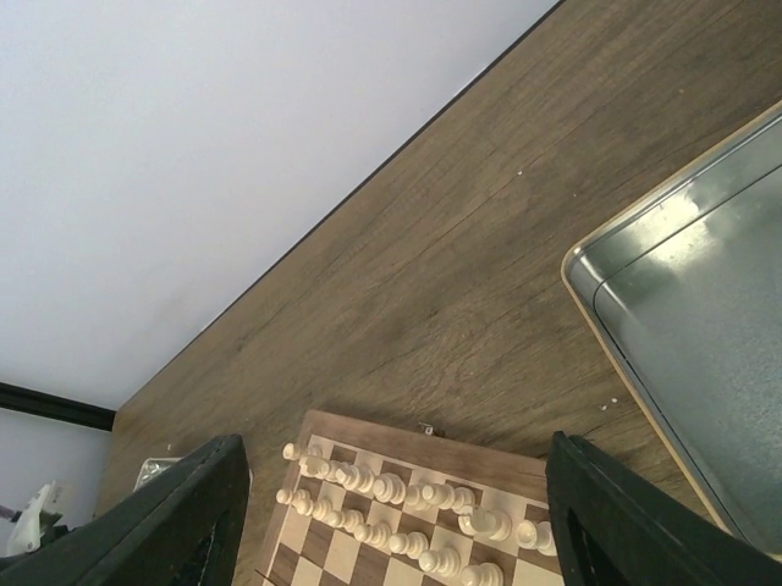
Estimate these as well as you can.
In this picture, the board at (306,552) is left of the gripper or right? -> left
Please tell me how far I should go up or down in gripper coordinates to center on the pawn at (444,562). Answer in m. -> 0.20 m down
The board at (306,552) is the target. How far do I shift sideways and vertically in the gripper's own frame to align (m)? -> 0.07 m to the left; 0.28 m down
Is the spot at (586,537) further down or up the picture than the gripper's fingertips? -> down
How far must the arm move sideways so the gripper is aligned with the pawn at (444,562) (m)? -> 0.03 m to the right
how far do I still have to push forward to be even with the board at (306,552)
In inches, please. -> 7 in
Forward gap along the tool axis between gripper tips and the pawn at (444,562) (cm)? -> 12 cm
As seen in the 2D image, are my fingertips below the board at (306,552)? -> no
